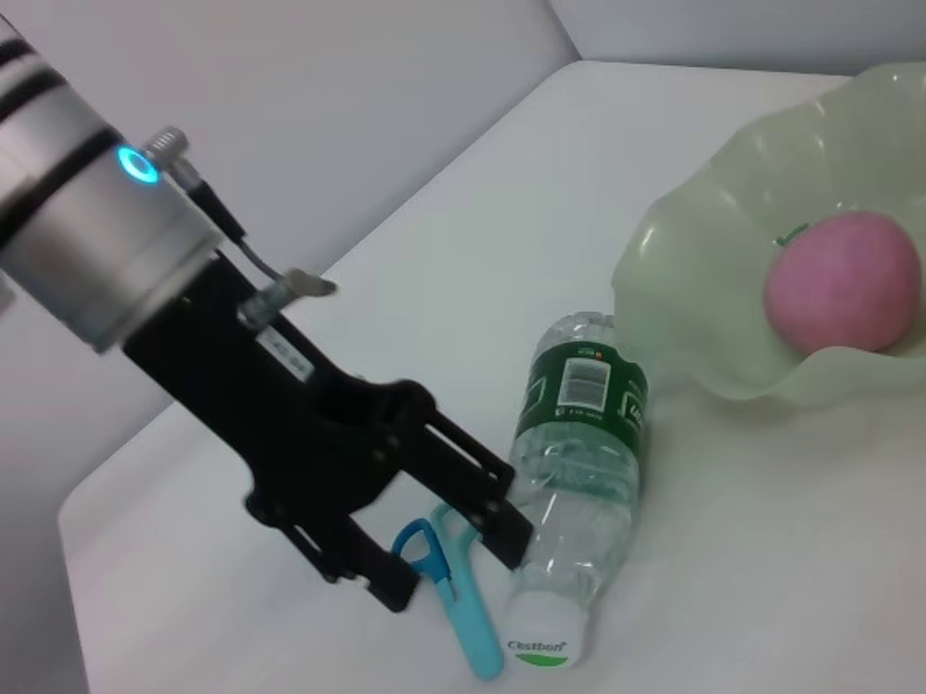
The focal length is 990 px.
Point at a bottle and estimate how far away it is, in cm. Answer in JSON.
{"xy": [578, 438], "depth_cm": 42.7}
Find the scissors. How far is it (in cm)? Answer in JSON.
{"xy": [447, 561], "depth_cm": 49.0}
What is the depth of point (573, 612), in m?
0.385
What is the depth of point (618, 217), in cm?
65.4
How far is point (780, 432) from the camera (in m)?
0.441
